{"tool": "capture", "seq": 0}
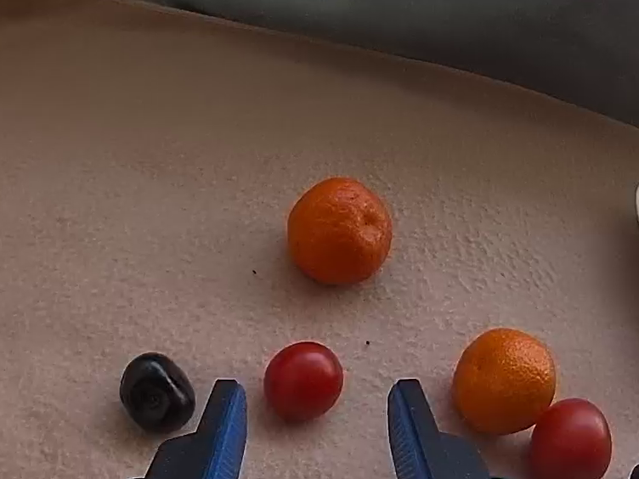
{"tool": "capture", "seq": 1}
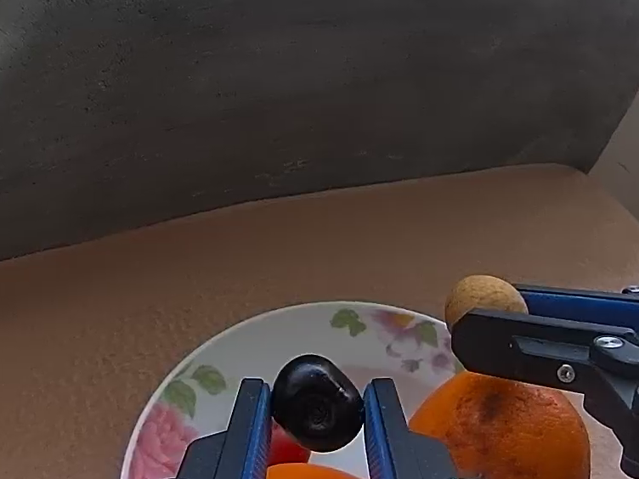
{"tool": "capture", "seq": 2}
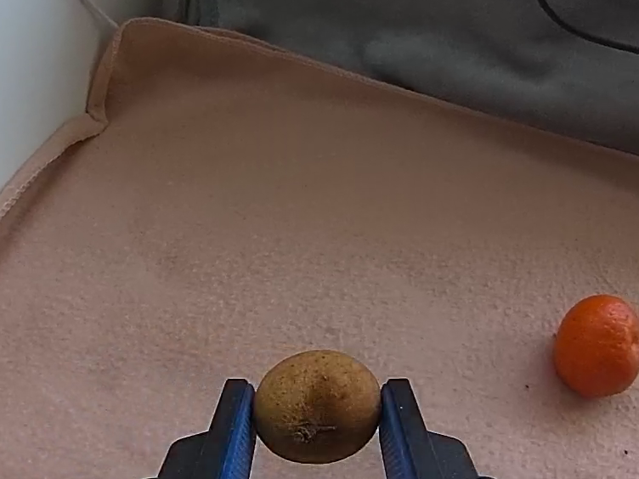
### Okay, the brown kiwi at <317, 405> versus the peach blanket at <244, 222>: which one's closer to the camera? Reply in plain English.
The brown kiwi is nearer the lens.

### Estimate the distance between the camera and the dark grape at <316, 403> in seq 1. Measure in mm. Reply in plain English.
The camera is 118 mm from the dark grape at <316, 403> in seq 1.

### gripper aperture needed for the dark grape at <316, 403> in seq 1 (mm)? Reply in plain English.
About 24 mm across.

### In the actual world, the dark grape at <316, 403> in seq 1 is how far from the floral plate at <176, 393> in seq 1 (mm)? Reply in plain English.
Just about 90 mm.

